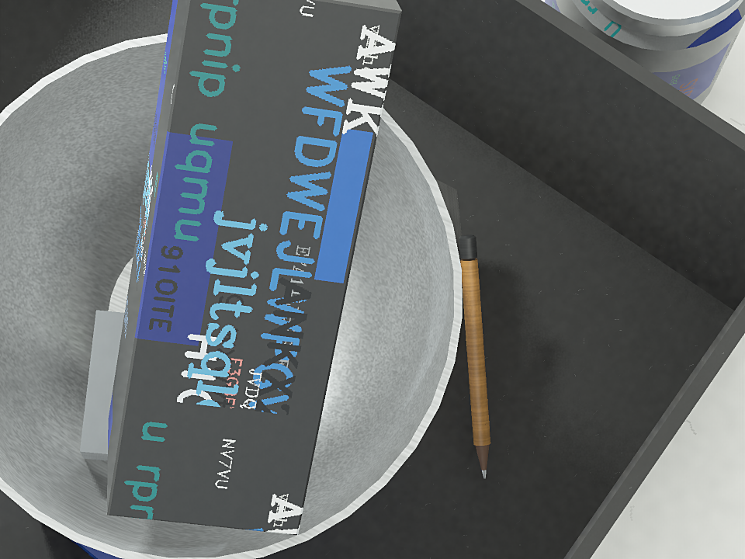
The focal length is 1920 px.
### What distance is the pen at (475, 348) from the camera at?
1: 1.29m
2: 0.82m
2

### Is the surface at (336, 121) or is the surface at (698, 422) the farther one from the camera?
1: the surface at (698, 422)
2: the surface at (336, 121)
1

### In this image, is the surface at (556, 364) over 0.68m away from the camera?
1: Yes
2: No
1

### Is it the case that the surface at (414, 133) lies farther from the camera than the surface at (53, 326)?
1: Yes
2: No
1

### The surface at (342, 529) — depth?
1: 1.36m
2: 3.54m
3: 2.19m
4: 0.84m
4

